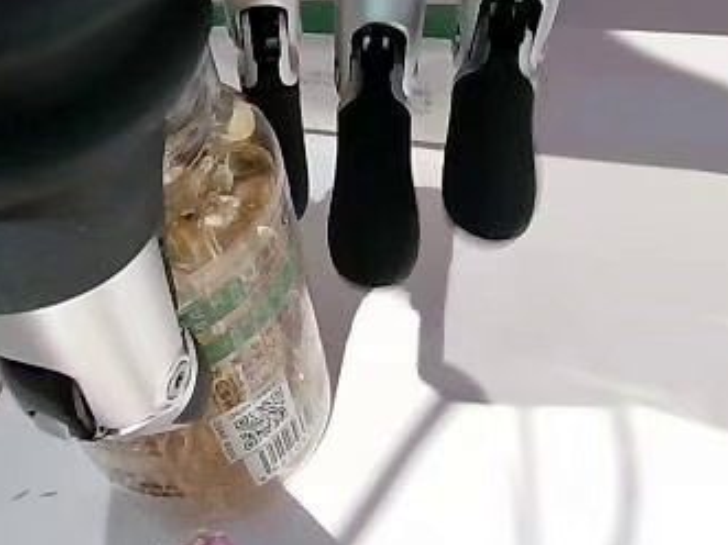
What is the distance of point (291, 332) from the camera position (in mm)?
113

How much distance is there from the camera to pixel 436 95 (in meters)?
0.181

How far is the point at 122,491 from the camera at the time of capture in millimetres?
141

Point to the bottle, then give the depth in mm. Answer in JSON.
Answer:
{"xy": [218, 295], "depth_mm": 95}

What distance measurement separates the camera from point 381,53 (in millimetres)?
122

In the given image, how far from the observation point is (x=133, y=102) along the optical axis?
5.4 cm

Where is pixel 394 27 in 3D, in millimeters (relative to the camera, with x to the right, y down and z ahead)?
(5, -44, 120)

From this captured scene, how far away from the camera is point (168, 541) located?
133 millimetres

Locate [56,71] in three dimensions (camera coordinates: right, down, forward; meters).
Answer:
(-0.023, -0.015, 0.049)

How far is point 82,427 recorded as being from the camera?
8.1 cm

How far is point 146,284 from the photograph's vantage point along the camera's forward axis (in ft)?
0.237
